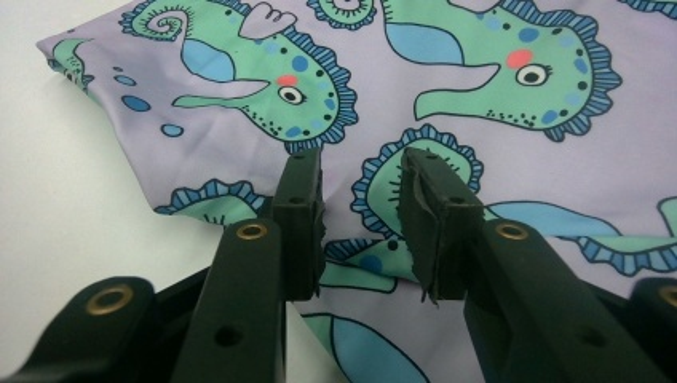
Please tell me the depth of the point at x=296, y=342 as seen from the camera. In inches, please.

Around 3.8 inches.

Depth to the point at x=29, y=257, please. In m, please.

Around 0.117 meters.

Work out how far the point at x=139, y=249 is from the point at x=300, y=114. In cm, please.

Around 7.1 centimeters.

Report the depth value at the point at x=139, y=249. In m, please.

Around 0.115 meters.

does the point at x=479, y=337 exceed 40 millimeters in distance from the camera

Yes.

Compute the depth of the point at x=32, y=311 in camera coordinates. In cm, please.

Around 10.8 centimeters.

